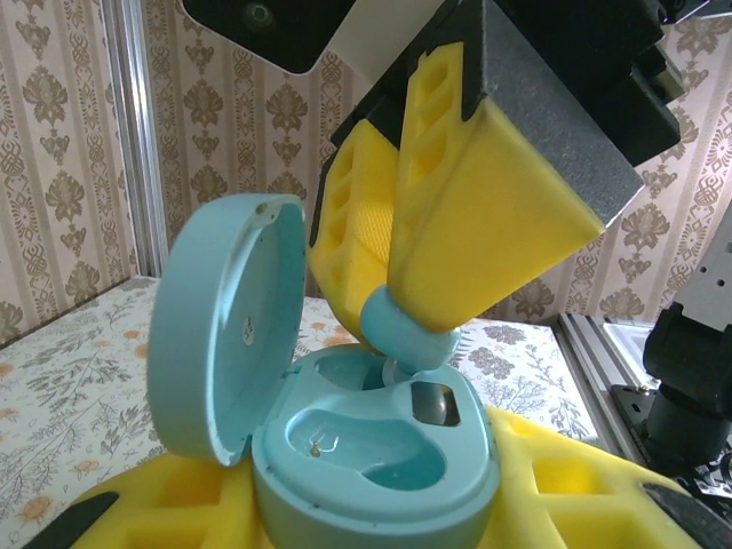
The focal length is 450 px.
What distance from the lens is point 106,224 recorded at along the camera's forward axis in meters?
0.723

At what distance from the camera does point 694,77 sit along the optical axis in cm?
59.4

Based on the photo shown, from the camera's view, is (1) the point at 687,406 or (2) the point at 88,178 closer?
(1) the point at 687,406

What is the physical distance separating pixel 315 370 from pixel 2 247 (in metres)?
0.647

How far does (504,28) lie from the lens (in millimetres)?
92

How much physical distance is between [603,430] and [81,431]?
528 mm

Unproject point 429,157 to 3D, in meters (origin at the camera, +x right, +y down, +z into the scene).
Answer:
(0.012, -0.023, 0.088)

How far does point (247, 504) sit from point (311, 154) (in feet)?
2.286

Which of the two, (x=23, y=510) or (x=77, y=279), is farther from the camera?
(x=77, y=279)

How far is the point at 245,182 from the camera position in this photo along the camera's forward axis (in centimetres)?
75.2

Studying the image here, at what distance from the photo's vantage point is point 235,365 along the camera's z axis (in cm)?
7.6

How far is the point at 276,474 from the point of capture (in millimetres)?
61

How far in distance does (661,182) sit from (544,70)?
677 millimetres

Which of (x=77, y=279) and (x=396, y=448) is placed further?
(x=77, y=279)

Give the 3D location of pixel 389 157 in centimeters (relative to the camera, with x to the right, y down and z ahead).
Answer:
(0.5, -3.2, 12.1)

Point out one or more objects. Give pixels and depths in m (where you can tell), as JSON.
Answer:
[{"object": "lid", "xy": [217, 332]}, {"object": "earbud", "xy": [406, 332], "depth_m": 0.085}, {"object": "light blue charging case", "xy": [376, 458], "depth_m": 0.069}]

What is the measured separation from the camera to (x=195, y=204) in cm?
78.3

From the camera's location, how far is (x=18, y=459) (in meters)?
0.390
